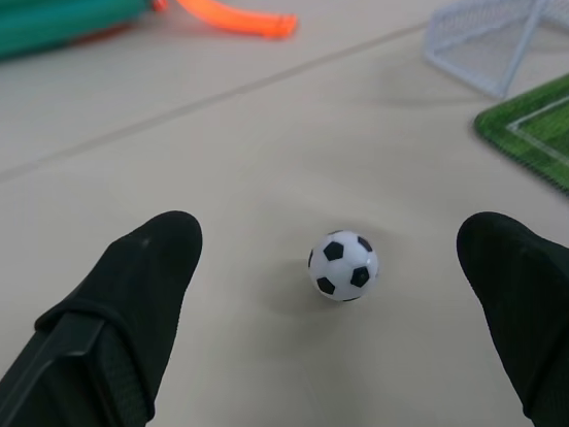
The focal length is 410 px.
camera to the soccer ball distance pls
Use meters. 0.133
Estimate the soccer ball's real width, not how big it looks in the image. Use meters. 0.023
